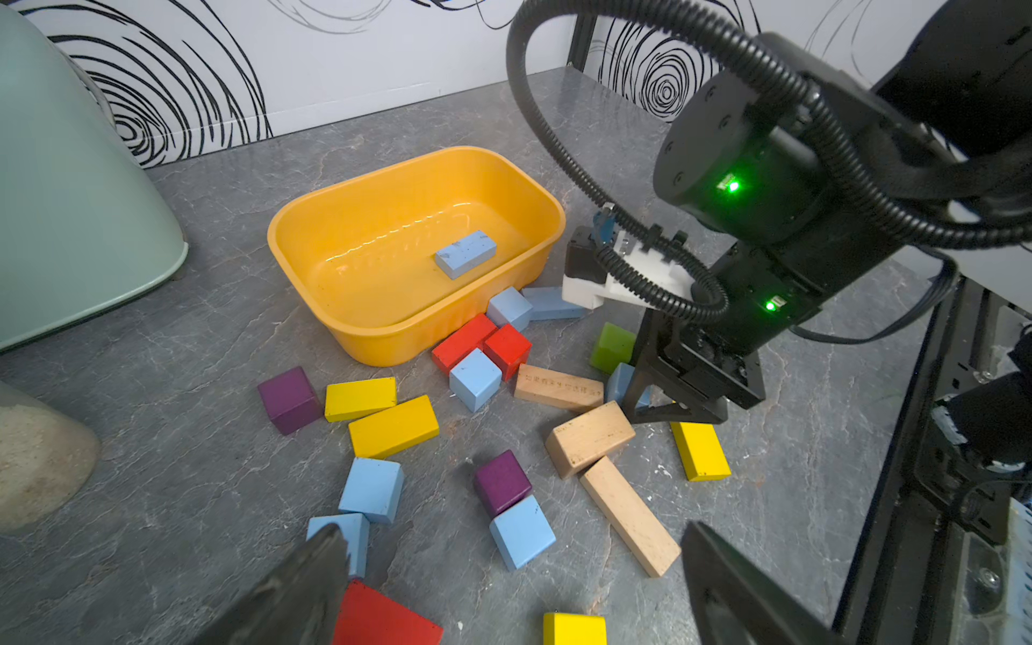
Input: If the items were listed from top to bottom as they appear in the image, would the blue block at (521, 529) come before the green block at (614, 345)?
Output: no
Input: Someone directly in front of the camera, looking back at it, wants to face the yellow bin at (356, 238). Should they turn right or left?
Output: right
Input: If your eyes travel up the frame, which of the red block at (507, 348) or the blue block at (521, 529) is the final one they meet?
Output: the red block
